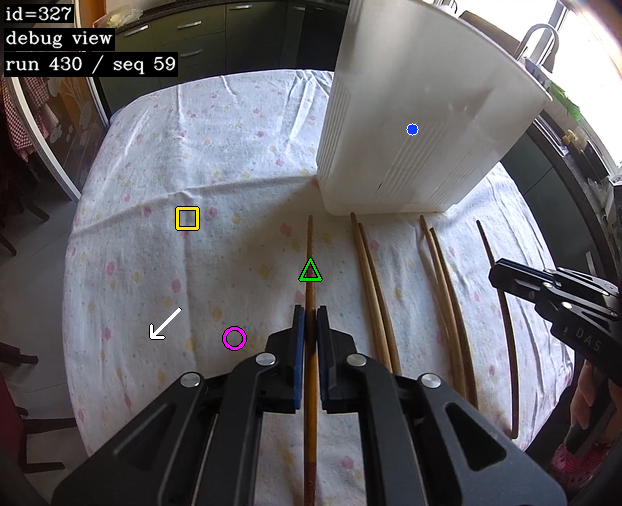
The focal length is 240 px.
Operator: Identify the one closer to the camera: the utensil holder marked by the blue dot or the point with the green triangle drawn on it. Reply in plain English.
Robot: The utensil holder marked by the blue dot.
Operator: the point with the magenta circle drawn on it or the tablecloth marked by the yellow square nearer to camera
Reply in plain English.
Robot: Going with the point with the magenta circle drawn on it.
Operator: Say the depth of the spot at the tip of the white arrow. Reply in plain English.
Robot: Roughly 4.9 inches.
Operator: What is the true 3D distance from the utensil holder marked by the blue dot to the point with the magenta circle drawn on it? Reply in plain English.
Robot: Roughly 6.2 inches in a straight line.
